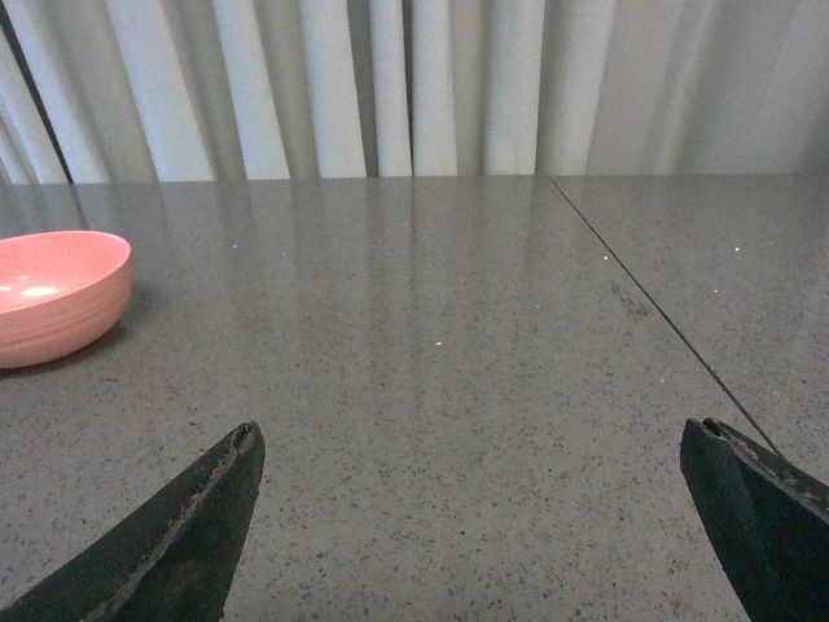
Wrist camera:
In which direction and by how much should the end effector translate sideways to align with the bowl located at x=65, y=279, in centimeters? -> The lateral move that lines the hand up with the bowl located at x=65, y=279 is 27.8 cm left.
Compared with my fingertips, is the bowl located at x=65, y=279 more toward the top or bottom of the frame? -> The bowl located at x=65, y=279 is nearer the top of the frame than the fingertips.
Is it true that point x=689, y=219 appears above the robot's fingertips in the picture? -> Yes.
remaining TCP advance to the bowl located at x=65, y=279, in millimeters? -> Counting only the direction the gripper points, the bowl located at x=65, y=279 is ahead of the jaw tips by 278 mm.
